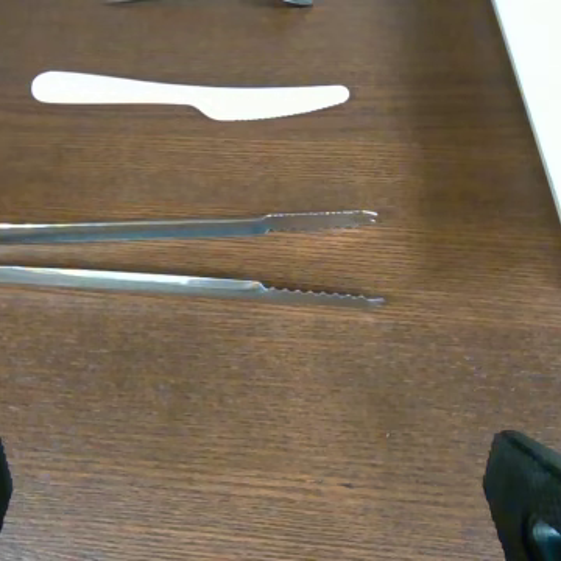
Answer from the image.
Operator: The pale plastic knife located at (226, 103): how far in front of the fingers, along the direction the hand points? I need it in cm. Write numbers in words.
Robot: Twenty-one centimetres
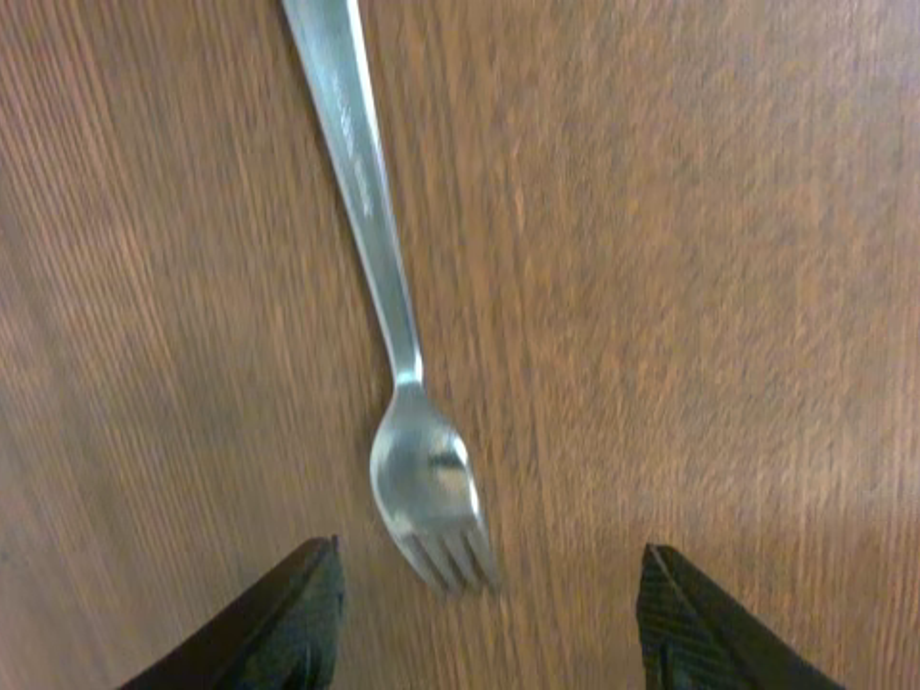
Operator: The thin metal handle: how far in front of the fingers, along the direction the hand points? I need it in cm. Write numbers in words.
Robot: Seven centimetres
